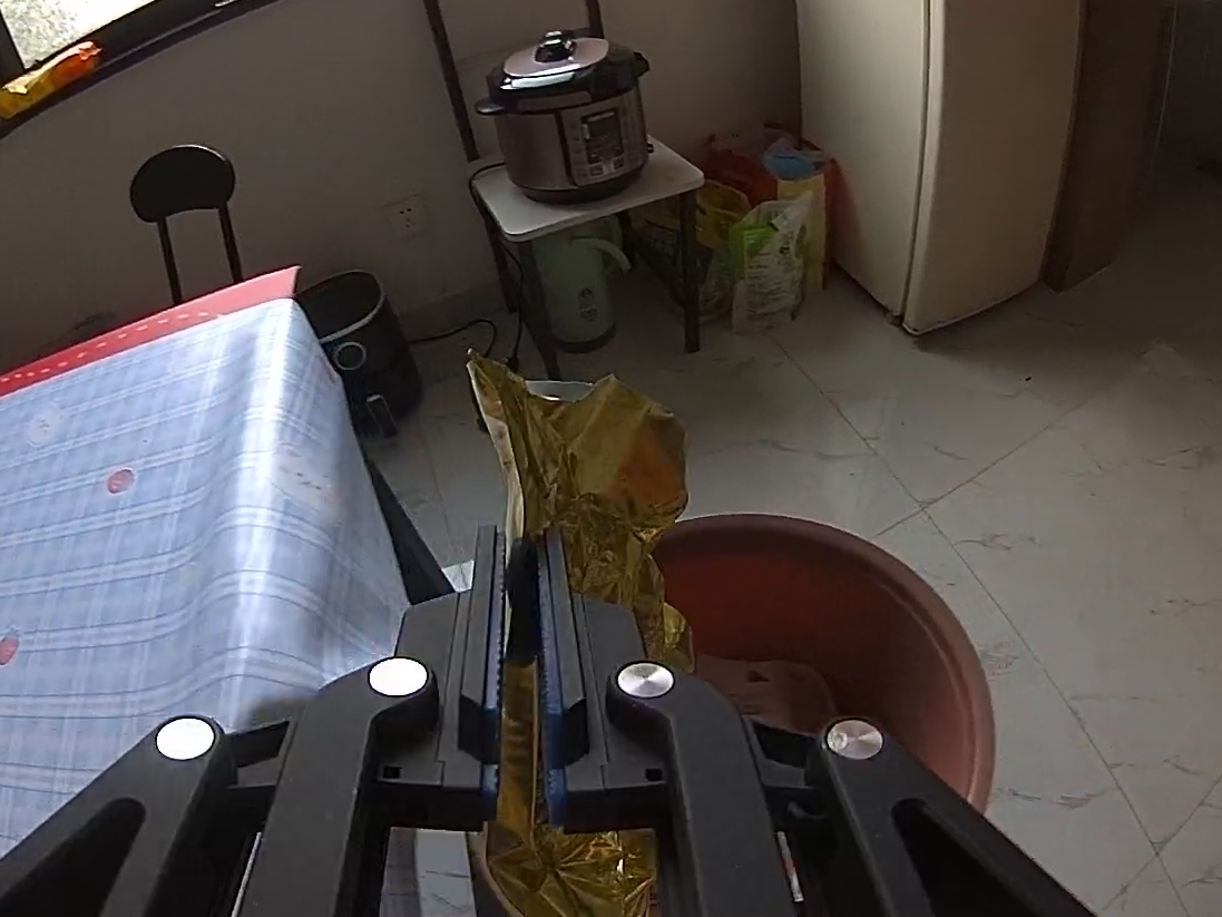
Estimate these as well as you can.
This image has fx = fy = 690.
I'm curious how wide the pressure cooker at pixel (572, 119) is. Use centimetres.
27.0 cm

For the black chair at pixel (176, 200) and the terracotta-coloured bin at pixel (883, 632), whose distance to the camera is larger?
the black chair

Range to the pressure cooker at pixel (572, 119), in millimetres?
1083 mm

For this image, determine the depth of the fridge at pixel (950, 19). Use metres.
0.873 m

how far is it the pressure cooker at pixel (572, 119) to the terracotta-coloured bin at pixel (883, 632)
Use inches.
37.5 in

